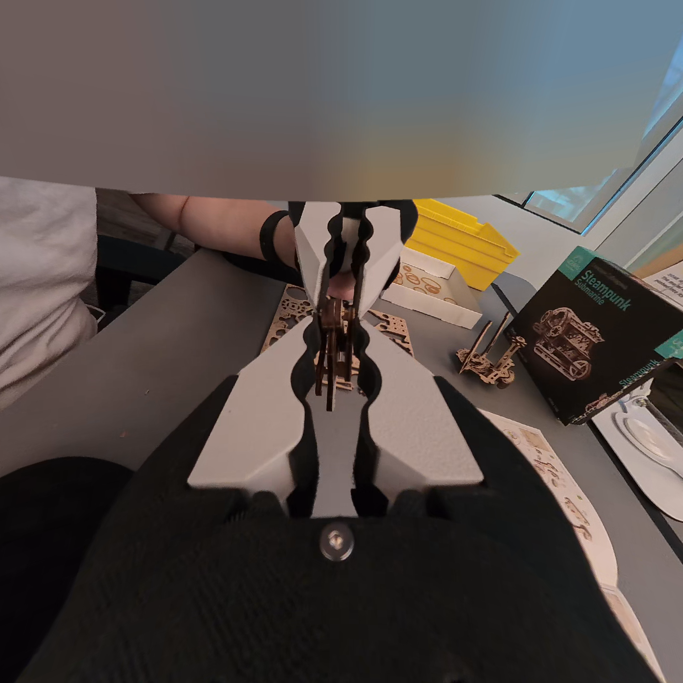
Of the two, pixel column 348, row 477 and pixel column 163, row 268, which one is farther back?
pixel column 163, row 268
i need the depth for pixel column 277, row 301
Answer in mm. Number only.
365
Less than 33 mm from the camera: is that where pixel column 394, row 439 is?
no
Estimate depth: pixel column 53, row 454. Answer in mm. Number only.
175
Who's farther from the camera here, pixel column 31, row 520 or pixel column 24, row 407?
pixel column 24, row 407
